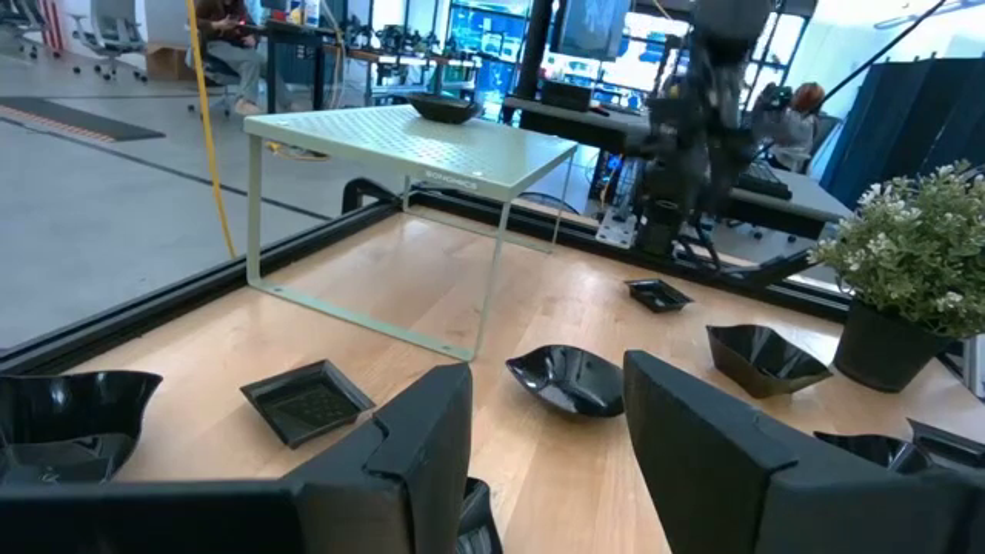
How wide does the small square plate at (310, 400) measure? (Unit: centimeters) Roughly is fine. The real width of the small square plate at (310, 400) is roughly 6 centimeters.
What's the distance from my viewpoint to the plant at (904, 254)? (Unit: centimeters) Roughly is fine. The plant at (904, 254) sits 42 centimeters from the camera.
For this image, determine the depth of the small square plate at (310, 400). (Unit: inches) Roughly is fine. The small square plate at (310, 400) sits 13 inches from the camera.
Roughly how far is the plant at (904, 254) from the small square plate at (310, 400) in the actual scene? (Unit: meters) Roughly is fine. The distance separating the plant at (904, 254) and the small square plate at (310, 400) is roughly 0.49 meters.
